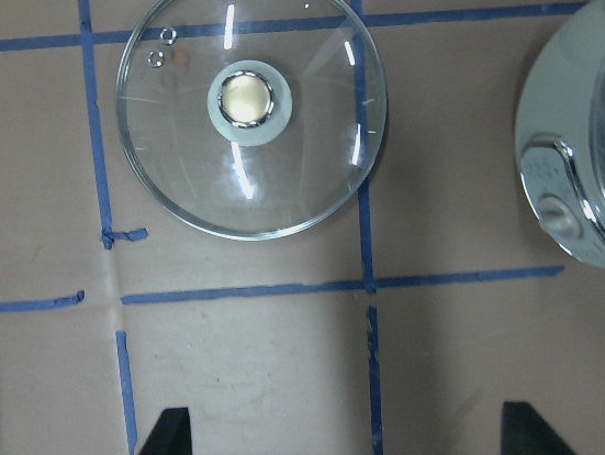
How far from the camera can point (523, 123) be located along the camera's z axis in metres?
0.410

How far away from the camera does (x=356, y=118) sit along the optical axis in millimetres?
460

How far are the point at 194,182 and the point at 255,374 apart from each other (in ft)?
0.628

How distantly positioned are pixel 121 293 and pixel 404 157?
0.293 meters

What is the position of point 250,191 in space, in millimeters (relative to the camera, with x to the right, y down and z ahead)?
(-47, -33, 468)

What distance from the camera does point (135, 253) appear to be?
1.557 feet

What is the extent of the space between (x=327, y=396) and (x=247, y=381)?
7.9 cm

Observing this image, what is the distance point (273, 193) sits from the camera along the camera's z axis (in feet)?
1.536

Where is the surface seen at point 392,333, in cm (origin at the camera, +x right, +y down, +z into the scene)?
(8.6, 10.2, 48.5)

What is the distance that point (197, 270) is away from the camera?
47.7 centimetres

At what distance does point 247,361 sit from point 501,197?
0.284 meters

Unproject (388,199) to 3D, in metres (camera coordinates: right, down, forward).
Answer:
(0.079, -0.026, 0.469)

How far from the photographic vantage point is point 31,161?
46.4 cm

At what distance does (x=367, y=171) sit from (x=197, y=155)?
15.5 centimetres

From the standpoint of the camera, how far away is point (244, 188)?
0.467 metres

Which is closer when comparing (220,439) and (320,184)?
(320,184)

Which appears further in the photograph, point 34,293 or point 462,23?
point 34,293

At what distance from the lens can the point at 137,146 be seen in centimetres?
46.3

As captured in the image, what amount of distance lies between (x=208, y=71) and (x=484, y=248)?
301 millimetres

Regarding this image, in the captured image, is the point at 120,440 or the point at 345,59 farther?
the point at 120,440

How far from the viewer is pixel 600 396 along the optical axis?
493 mm
